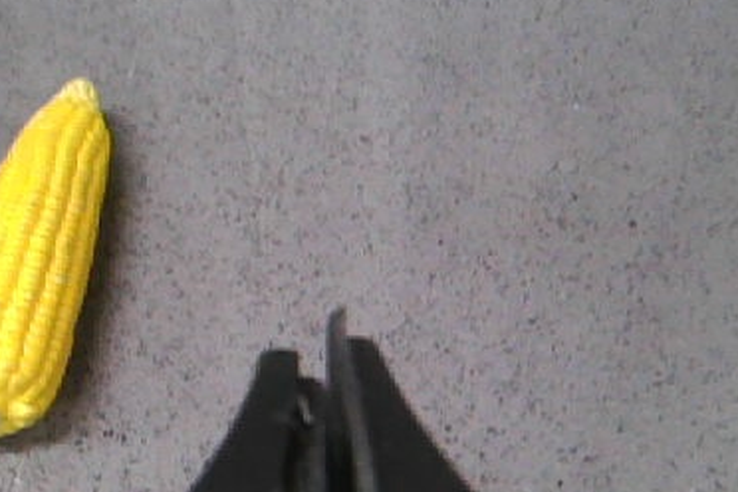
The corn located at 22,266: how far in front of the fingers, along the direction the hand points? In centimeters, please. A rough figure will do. 22 cm along the approach axis.
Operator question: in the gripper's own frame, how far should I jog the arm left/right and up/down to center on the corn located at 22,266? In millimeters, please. It's 106 mm to the left and 91 mm down in the gripper's frame.
